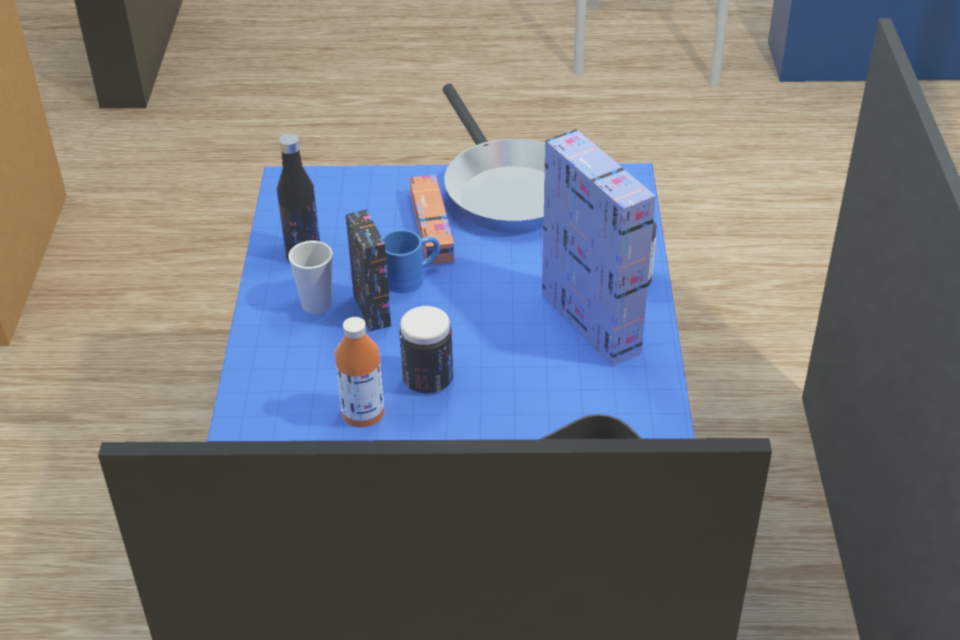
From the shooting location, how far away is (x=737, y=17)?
407.2cm

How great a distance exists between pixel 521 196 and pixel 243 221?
1.172m

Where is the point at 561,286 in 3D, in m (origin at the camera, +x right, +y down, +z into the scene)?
(0.127, -0.052, 2.125)

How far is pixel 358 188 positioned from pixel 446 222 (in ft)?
0.741

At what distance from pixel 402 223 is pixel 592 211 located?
1.611 feet

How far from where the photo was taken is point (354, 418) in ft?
6.481

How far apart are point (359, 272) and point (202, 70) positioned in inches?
78.56

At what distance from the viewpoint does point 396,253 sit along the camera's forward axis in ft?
7.319

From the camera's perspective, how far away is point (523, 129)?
3.646 meters

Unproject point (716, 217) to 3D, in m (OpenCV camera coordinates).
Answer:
(0.580, -0.251, 3.349)

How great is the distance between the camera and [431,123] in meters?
3.674

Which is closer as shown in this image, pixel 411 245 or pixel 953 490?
pixel 953 490

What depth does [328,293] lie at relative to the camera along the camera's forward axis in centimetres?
215.7

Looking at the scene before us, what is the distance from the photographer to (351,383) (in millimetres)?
1928

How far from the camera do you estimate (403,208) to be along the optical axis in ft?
7.799

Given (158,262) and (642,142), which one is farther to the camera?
(642,142)

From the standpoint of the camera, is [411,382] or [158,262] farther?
[158,262]
